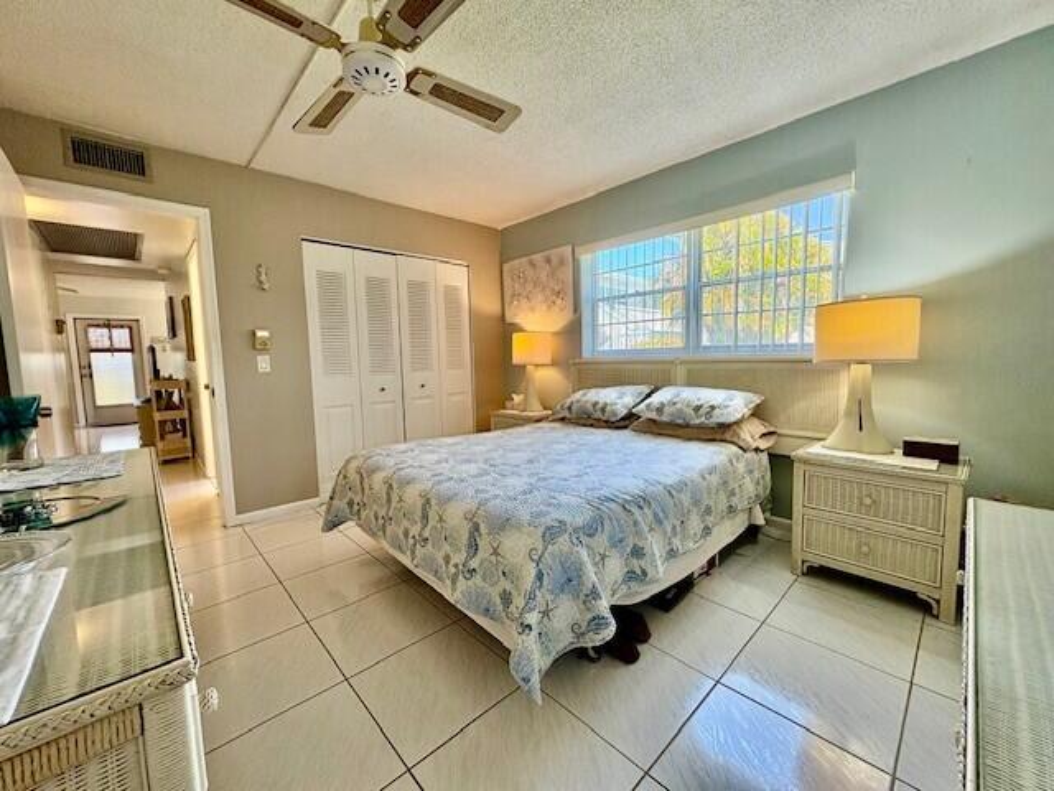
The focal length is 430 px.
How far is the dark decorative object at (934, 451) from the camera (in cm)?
196.2
